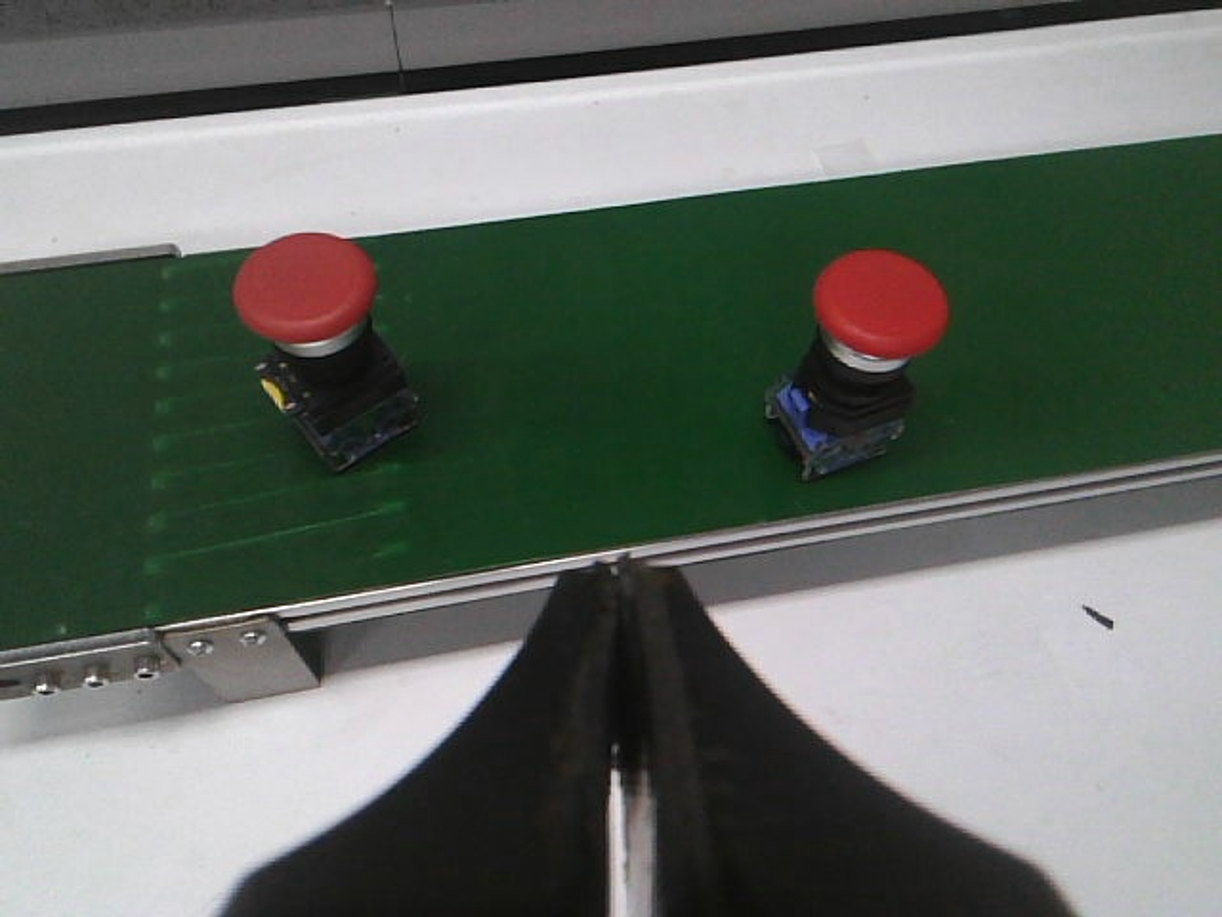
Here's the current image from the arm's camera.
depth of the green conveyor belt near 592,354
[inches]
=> 13.5 in
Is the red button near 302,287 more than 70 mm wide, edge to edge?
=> no
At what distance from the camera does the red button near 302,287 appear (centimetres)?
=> 25.8 cm
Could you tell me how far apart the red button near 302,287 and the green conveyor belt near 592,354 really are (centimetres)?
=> 11.5 cm
